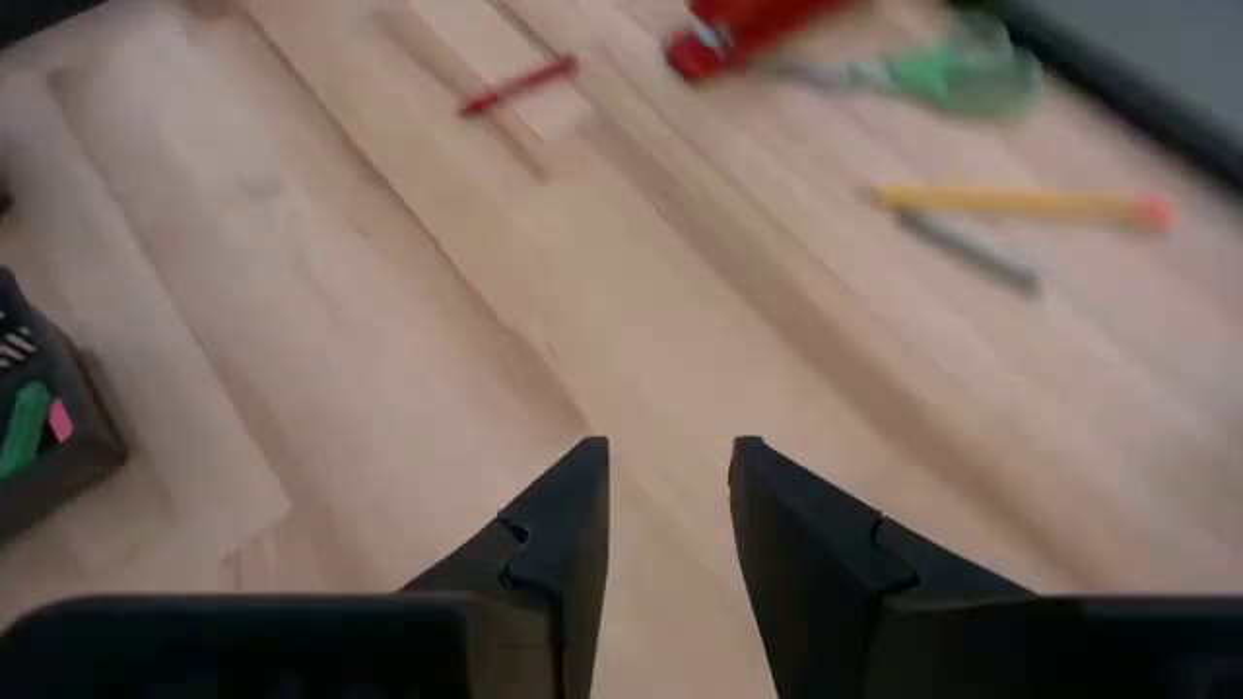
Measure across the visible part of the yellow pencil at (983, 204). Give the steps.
True size ~ 17.5 cm
Edge pixels: (878, 199), (1173, 213)
Size in the image = sqrt((1173 - 878)**2 + (213 - 199)**2) = 295 px
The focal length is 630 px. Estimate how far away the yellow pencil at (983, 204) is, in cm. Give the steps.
Distance from the camera = focal length * true size / size in the image = 630 * 17.5 / 295 = 37.4 cm
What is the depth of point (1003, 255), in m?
0.363
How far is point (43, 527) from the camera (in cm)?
30.7
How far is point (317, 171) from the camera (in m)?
0.391
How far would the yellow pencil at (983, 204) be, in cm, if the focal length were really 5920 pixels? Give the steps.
Distance from the camera = focal length * true size / size in the image = 5920 * 17.5 / 295 = 351.2 cm
